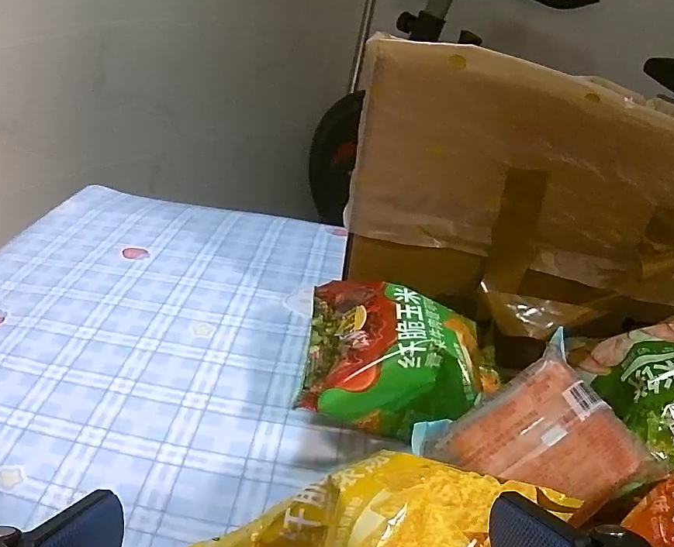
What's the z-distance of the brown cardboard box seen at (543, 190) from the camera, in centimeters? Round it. 37 centimeters from the camera.
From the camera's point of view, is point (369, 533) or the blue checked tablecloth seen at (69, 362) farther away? Probably the blue checked tablecloth seen at (69, 362).
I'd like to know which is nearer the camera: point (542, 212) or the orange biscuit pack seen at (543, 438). The orange biscuit pack seen at (543, 438).
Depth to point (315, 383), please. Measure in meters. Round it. Its depth is about 0.33 meters.
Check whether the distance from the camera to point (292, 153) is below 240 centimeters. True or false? True.
